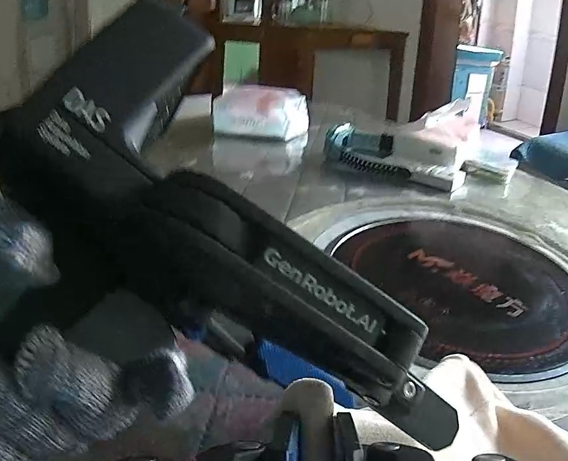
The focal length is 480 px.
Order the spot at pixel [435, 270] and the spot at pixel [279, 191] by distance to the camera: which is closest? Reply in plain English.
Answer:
Comparing the spot at pixel [435, 270] and the spot at pixel [279, 191], the smaller distance from the camera belongs to the spot at pixel [435, 270].
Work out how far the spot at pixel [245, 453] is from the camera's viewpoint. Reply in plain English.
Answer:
From the look of it, the spot at pixel [245, 453] is 3.7 inches from the camera.
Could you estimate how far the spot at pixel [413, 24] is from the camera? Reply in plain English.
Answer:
The distance between the lens and the spot at pixel [413, 24] is 97.9 inches.
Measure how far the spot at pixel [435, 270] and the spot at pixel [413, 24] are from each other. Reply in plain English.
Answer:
Between the spot at pixel [435, 270] and the spot at pixel [413, 24], the distance is 98.1 inches.
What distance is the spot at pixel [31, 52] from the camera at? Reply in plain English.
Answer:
Relative to the camera, the spot at pixel [31, 52] sits at a depth of 153.8 inches.
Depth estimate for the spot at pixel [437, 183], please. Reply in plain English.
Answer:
From where the picture was taken, the spot at pixel [437, 183] is about 21.7 inches away.
